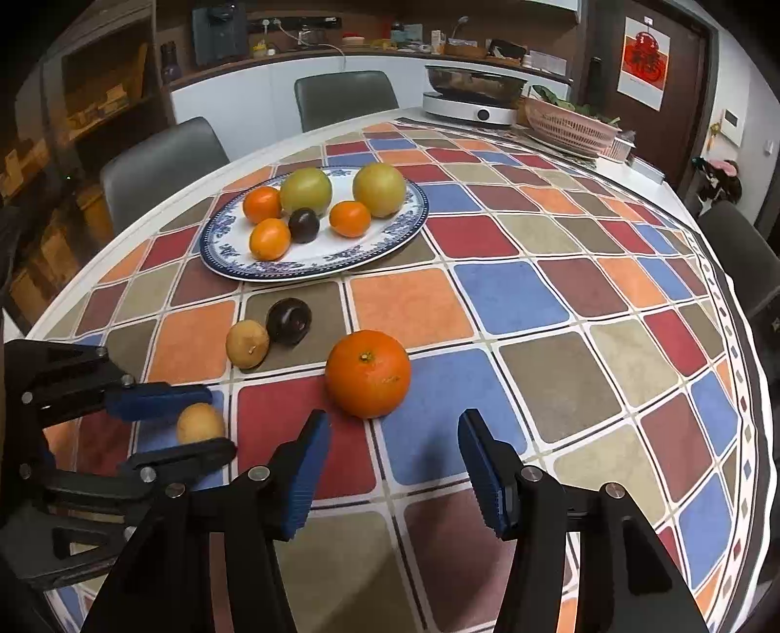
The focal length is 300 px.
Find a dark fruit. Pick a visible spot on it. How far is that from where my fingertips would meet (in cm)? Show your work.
Where the fingertips would meet: at (397, 418), depth ≈ 12.9 cm
Dark fruit: at (288, 322), depth ≈ 15.8 cm
Ahead = object depth - fingertip depth = 15.8 - 12.9 = 2.9 cm
Right of the fingertips ≈ -5.9 cm
Down from the fingertips ≈ -4.4 cm
Total distance = √(ahead² + right² + down²) = √(2.9² + (-5.9)² + (-4.4)²) = 7.9 cm
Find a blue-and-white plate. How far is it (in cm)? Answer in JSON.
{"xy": [225, 253], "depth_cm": 21.6}
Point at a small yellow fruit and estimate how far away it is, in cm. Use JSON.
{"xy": [247, 339], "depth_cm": 14.8}
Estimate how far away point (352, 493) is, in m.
0.120
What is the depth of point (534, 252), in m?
0.233
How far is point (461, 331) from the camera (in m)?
0.179
